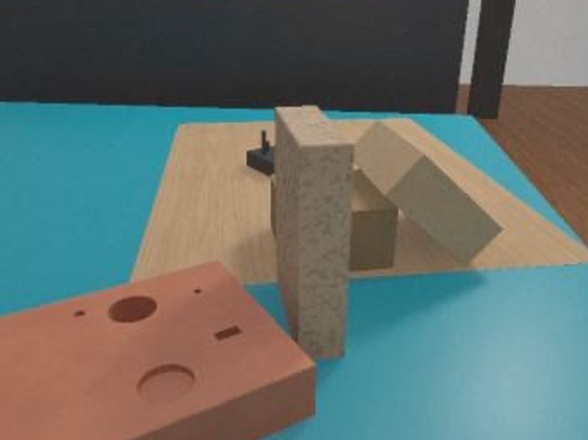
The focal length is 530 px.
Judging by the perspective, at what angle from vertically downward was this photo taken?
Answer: 65°.
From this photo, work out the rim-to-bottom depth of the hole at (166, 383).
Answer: 5 mm.
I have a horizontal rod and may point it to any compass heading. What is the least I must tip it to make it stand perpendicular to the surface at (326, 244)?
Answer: 0°.
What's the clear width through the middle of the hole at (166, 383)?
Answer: 27 mm.
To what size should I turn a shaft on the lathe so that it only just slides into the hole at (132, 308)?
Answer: 28 mm.
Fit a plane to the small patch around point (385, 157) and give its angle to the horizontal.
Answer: 48°.
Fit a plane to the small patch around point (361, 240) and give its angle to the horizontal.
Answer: 90°.
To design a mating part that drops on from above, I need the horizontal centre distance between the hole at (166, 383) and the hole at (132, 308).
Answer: 71 mm.
